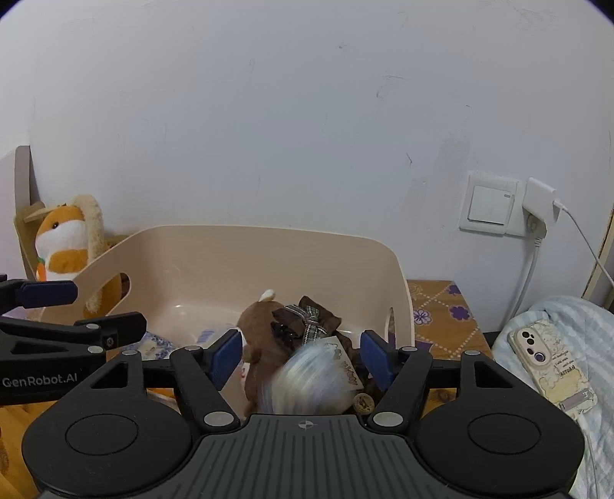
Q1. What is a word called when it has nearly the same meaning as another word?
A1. Such a word is called a synonym.

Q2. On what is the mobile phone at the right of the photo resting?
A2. On a pale, light-coloured fabric.

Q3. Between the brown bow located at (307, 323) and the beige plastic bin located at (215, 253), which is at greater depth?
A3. The beige plastic bin.

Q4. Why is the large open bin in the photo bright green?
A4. It is not green; it is beige.

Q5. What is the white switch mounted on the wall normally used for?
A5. It is normally used to turn a light or another electrical device on and off.

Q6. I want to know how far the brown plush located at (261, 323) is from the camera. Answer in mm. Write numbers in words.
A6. Two hundred thirty-nine millimetres.

